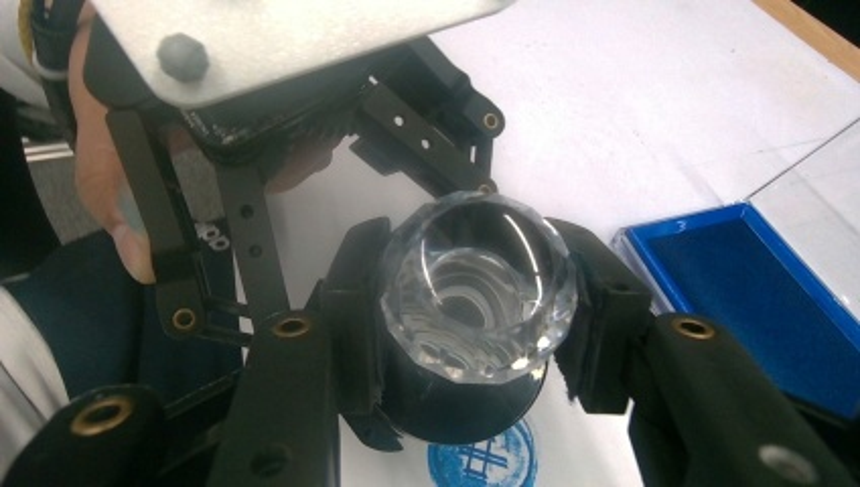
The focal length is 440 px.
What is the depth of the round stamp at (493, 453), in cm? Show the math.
Physical size ≈ 4.3 cm
Endpoints: (428, 453), (534, 453)
Size in pixels = 534 - 428 = 106 px
Depth = focal length * physical size / size in pixels = 440 * 4.3 / 106 = 17.8 cm
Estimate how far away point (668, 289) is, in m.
0.214
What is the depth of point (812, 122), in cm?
32.8
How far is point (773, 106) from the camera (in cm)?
33.6
